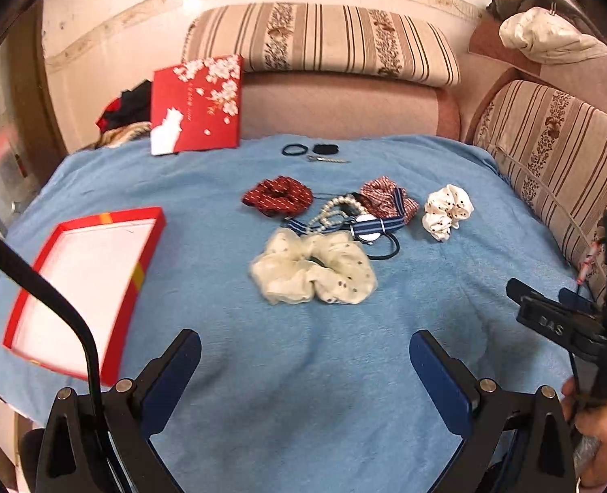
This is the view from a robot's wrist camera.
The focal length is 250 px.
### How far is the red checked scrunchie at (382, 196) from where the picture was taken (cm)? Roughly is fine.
approx. 35 cm

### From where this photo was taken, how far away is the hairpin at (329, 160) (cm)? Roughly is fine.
approx. 48 cm

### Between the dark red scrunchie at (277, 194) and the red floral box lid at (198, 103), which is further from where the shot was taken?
the red floral box lid

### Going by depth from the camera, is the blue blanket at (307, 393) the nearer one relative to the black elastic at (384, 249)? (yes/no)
yes

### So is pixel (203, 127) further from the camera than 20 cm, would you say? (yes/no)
yes

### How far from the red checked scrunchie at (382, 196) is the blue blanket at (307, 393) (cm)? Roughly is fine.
approx. 28 cm

